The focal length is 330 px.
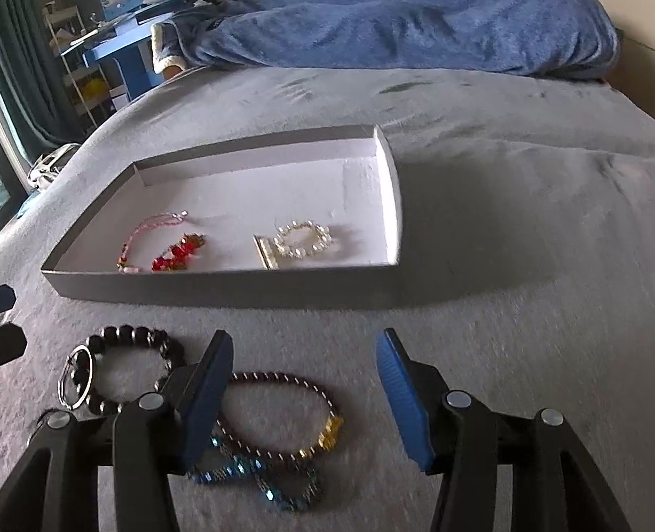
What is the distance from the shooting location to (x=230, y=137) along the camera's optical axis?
0.425 metres

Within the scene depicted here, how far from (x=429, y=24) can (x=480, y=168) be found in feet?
2.103

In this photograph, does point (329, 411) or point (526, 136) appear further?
point (526, 136)

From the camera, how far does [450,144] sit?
13.30 inches

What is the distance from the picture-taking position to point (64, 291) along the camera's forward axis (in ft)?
0.714

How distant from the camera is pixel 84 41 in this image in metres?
0.933

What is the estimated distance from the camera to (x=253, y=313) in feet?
0.656

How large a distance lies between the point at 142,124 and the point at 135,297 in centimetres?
51.6

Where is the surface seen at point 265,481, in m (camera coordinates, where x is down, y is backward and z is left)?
(0.098, -0.124, 0.026)

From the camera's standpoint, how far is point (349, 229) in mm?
244

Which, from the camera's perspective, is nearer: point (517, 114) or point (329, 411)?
point (329, 411)

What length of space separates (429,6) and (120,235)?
91.7 cm

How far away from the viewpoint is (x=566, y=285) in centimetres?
18.0

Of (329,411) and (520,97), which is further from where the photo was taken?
(520,97)

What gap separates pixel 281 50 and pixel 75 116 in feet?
5.287

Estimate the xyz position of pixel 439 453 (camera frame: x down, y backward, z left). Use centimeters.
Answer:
(4.3, -6.4, -2.6)

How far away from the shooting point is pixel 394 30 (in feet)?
2.208

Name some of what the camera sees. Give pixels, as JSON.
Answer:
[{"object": "blue faceted-bead strand", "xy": [252, 478]}]
